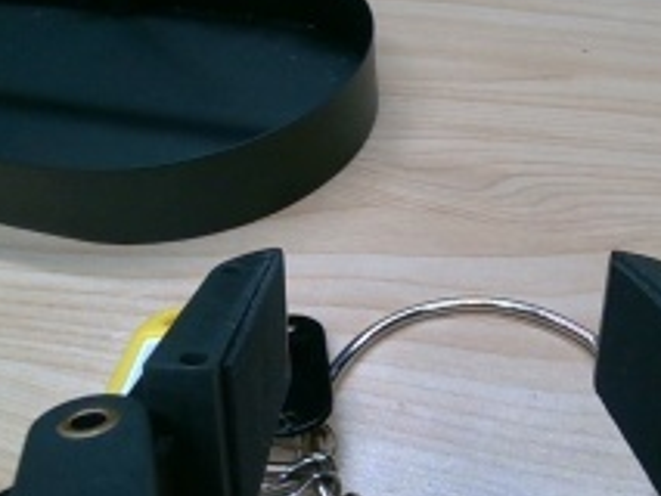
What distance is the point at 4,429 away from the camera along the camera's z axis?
0.573 feet

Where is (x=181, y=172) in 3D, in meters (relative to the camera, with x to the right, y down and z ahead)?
(-0.043, -0.022, 0.202)

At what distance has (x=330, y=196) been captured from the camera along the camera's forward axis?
228mm

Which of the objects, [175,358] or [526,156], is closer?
[175,358]

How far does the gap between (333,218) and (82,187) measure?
7.6 centimetres

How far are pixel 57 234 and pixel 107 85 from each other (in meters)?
0.09

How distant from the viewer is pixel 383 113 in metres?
0.26

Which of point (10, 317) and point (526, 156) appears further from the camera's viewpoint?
point (526, 156)

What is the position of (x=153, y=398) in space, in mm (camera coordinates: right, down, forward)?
(-19, 16, 73)

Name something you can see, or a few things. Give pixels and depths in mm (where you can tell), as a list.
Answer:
- tray [122,203]: 209 mm
- silver ring [479,447]

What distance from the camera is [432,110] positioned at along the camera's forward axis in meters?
0.26

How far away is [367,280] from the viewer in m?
0.20

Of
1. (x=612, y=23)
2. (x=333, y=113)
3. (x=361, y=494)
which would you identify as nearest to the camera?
(x=361, y=494)

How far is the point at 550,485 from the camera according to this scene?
0.479 feet

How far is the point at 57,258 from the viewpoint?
0.22 meters

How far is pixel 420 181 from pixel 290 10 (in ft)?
0.41

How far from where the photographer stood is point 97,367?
0.610 feet

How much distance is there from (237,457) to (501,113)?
20.8 centimetres
